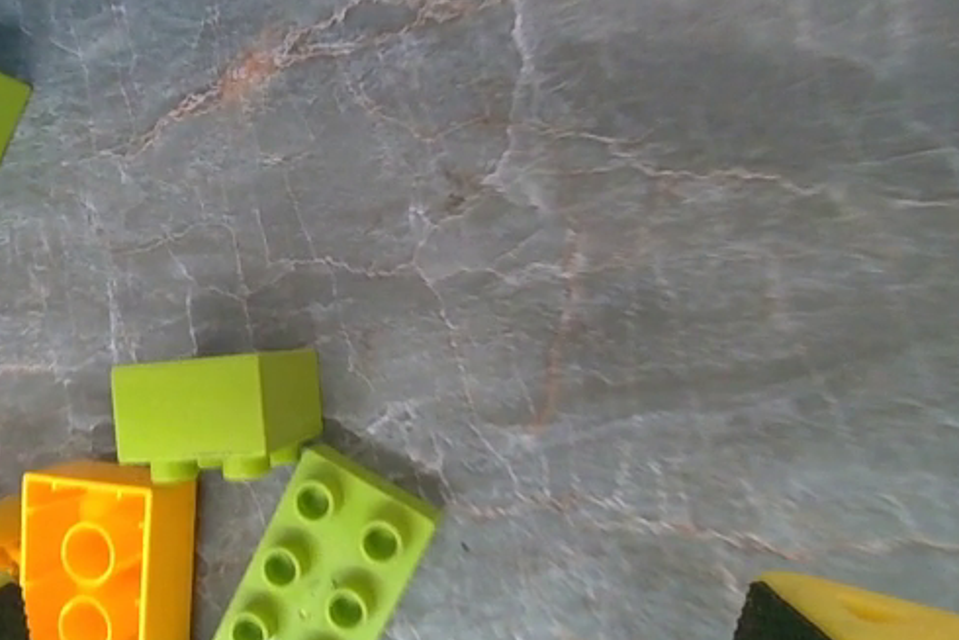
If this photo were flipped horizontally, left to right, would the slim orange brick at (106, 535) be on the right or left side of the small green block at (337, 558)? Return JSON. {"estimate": "right"}
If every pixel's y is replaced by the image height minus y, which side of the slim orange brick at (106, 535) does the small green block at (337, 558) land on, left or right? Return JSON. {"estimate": "right"}
